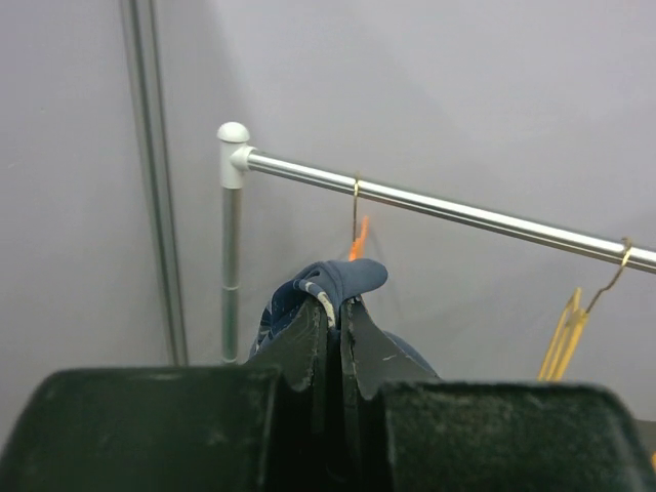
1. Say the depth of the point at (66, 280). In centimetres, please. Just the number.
42.9
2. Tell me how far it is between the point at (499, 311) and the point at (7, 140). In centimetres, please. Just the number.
72.8
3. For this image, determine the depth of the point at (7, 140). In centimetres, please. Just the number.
33.3
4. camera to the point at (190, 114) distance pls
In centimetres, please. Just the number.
56.0
